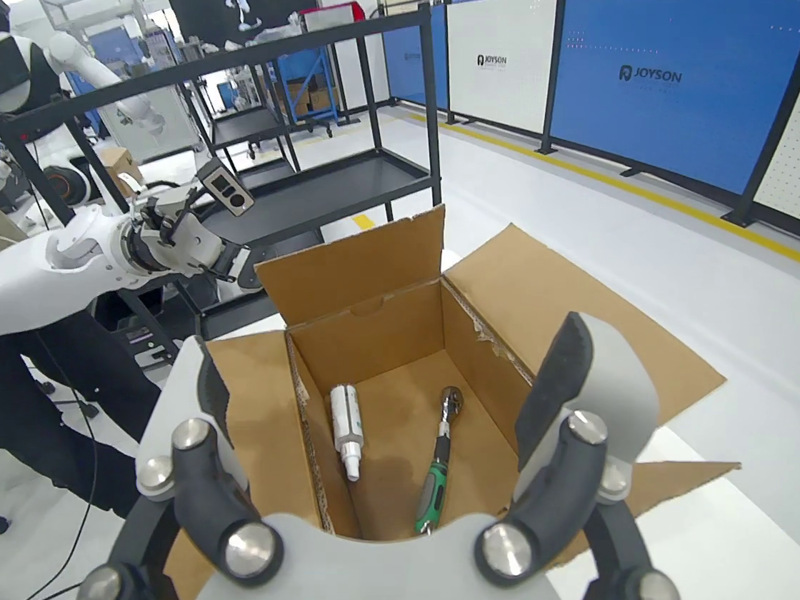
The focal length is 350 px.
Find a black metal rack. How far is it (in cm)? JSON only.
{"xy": [348, 171], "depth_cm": 99.8}
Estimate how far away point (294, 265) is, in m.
0.392
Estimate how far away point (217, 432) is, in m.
0.079
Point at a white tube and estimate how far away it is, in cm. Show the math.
Position in the image: (346, 428)
Edges: (342, 385), (353, 481)
Size in pixels = √((353 - 342)² + (481 - 385)²) = 97 px
True size ≈ 12.4 cm
Distance = focal length · true size / size in pixels = 350 · 12.4 / 97 = 44.7 cm
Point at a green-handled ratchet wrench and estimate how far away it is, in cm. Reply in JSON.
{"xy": [437, 460], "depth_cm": 41.9}
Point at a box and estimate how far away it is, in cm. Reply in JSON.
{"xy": [406, 323], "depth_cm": 52.4}
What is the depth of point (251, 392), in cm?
35.9
